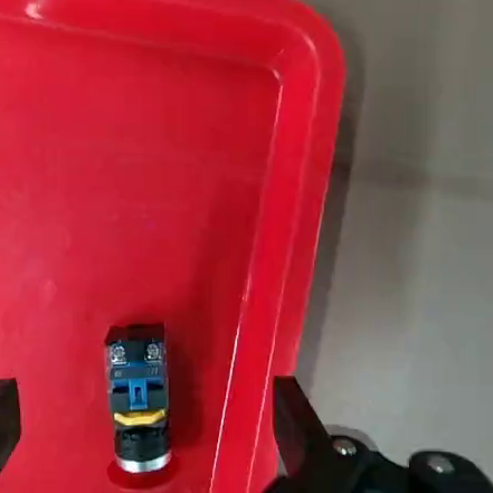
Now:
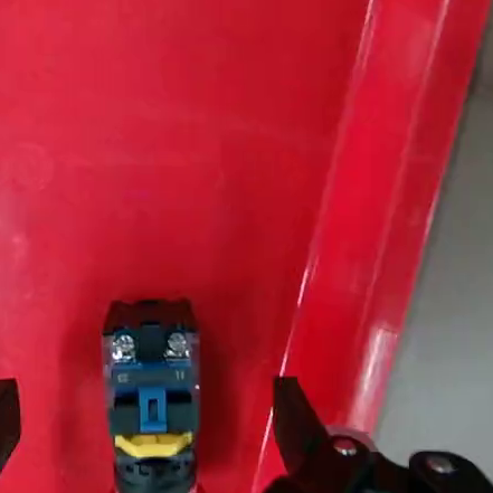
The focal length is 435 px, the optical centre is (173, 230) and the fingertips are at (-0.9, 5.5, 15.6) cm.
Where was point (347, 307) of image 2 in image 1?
[268, 315]
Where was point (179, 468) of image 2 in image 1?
[158, 436]
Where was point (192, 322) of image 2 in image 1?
[163, 336]
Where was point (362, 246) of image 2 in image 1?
[276, 259]
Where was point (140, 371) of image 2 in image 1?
[129, 369]
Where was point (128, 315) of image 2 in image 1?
[120, 334]
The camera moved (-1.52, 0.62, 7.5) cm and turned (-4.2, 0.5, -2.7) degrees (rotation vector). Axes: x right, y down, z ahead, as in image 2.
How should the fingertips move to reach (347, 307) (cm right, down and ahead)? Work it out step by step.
Same point in image 1: (268, 315)
Lens distortion: small
Corrected for the turn = (268, 315) rotated by (4.2, -0.5, 2.7) degrees = (260, 286)
Disparity in x = 260 - 347 = -87 px
Pixels from centre = 260 - 173 = 87 px
Depth = (focal length * move right - pixels from centre * move ahead) / disparity = (435 * (-1.52) - 87 * 7.5) / (-87) = (-661.2 - 652.5) / (-87) = -1313.7 / (-87) = 15.1 cm
Right of the camera = (x - centre x) * depth / focal length = (347 - 173) * 15.1 / 435 = 6.0 cm
Down from the camera = (y - centre y) * depth / focal length = (307 - 230) * 15.1 / 435 = 2.7 cm
Offset = (right, down, depth) - fingertips = (6.0, 2.7, 15.1) - (-0.9, 5.5, 15.6) = (6.9, -2.8, -0.5) cm
Would the fingertips close on that exact spot? no
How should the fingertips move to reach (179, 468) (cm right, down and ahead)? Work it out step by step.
Same point in image 1: (158, 436)
Lens distortion: small
Corrected for the turn = (158, 436) rotated by (4.2, -0.5, 2.7) degrees = (146, 397)
Disparity in y = 397 - 468 = -71 px
Pixels from centre = 397 - 230 = 167 px
Depth = (focal length * move down - pixels from centre * move ahead) / disparity = (435 * 0.62 - 167 * 7.5) / (-71) = (269.7 - 1252.5) / (-71) = -982.8 / (-71) = 13.8 cm
Right of the camera = (x - centre x) * depth / focal length = (179 - 173) * 13.8 / 435 = 0.2 cm
Down from the camera = (y - centre y) * depth / focal length = (468 - 230) * 13.8 / 435 = 7.6 cm
Offset = (right, down, depth) - fingertips = (0.2, 7.6, 13.8) - (-0.9, 5.5, 15.6) = (1.1, 2.1, -1.8) cm
Would the fingertips close on that exact spot? no
